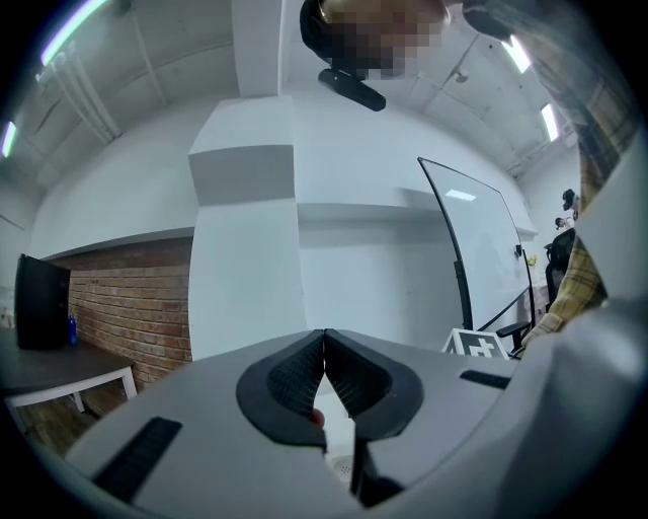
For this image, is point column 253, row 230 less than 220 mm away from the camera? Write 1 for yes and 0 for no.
0
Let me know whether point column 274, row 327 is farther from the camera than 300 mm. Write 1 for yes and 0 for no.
1
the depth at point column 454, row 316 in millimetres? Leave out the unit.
784
